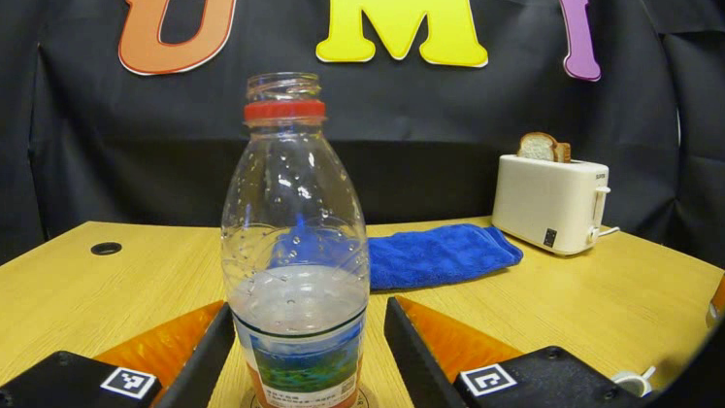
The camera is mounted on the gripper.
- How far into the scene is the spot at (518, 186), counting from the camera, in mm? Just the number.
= 480
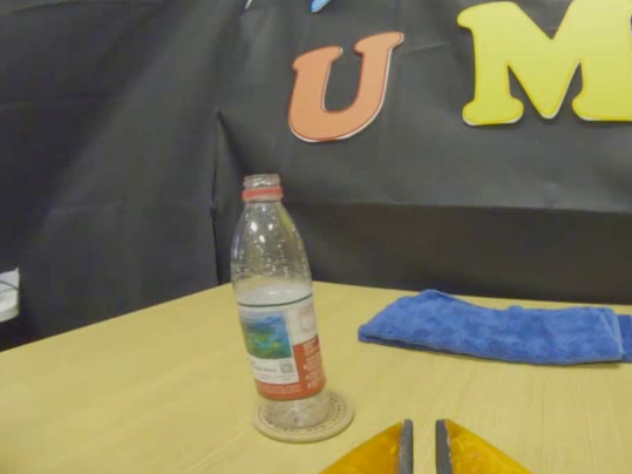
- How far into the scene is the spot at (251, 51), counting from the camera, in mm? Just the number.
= 1052
